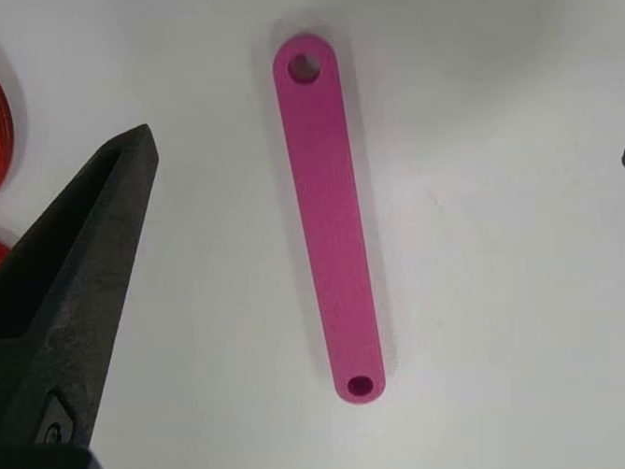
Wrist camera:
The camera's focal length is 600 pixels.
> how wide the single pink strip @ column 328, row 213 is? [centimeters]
1.8 cm
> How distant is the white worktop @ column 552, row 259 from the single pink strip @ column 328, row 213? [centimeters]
7.8 cm
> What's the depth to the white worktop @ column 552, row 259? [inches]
7.9 in
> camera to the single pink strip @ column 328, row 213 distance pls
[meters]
0.187 m
